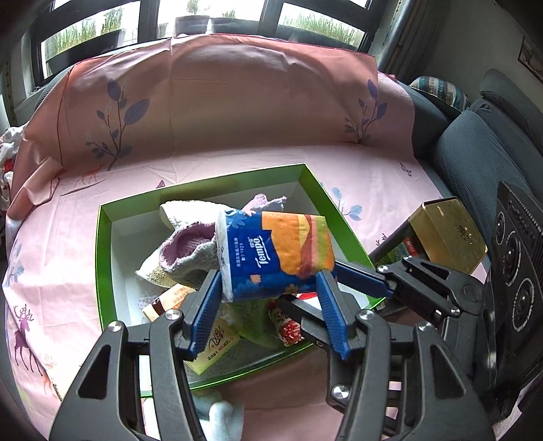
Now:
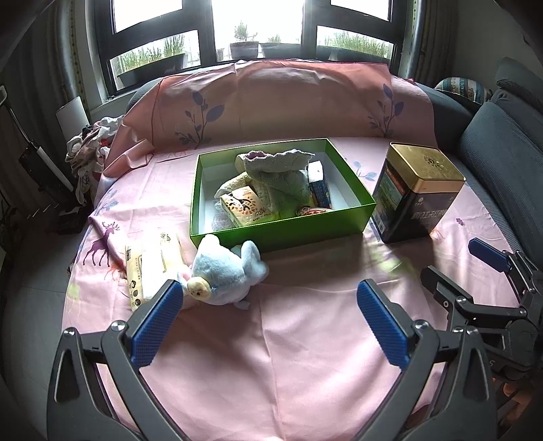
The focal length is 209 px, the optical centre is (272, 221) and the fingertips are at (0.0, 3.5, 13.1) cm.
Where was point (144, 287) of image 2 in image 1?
out of view
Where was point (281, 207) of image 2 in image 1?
[245, 318]
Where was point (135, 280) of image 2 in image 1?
out of view
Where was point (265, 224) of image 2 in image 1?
[232, 378]
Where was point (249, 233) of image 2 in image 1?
[212, 386]
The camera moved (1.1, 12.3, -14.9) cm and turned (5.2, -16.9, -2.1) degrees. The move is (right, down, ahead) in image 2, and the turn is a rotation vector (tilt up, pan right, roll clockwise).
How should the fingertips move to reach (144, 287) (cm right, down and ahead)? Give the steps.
Same point in image 1: out of view, so can't triangulate
Depth ≈ 21.0 cm
Right of the camera ≈ -15.6 cm
Down from the camera ≈ 7.9 cm
From the fingertips = (right, down, depth) − fingertips = (-15.6, 7.9, 21.0) − (0.0, 3.5, 13.1) = (-15.6, 4.4, 7.9) cm
Between the fingers? no
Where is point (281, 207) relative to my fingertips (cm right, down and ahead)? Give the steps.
Same point in image 1: (245, 318)
Lens distortion: small
Corrected for the turn = (245, 318) rotated by (-5.2, 16.9, 2.1) degrees = (303, 343)
Parallax in y = 343 − 207 = 136 px
Pixels from centre = 343 − 221 = 122 px
Depth = (focal length × move down − pixels from centre × move ahead) / parallax = (209 × 12.3 − 122 × (-14.9)) / 136 = (2570.7 − (-1817.8)) / 136 = 4388.5 / 136 = 32.3 cm
Right of the camera = (x − centre x) × depth / focal length = (281 − 272) × 32.3 / 209 = 1.4 cm
Down from the camera = (y − centre y) × depth / focal length = (207 − 221) × 32.3 / 209 = -2.2 cm
From the fingertips = (right, down, depth) − fingertips = (1.4, -2.2, 32.3) − (0.0, 3.5, 13.1) = (1.4, -5.7, 19.2) cm
Between the fingers? no
